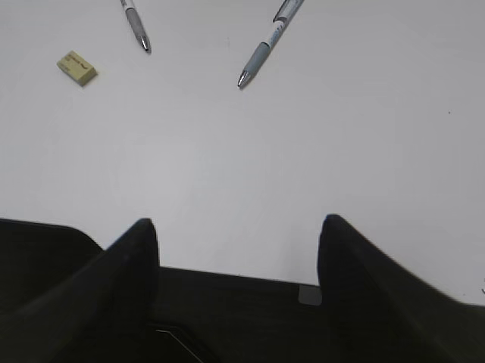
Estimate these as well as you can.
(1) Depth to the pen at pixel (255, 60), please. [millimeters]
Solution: 367 millimeters
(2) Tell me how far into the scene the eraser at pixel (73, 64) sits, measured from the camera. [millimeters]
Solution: 365 millimeters
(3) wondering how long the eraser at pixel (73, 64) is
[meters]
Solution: 0.034 meters
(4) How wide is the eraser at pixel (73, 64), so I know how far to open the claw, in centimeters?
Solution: 2.2 centimeters
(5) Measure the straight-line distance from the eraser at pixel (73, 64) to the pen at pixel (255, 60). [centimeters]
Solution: 17.7 centimeters
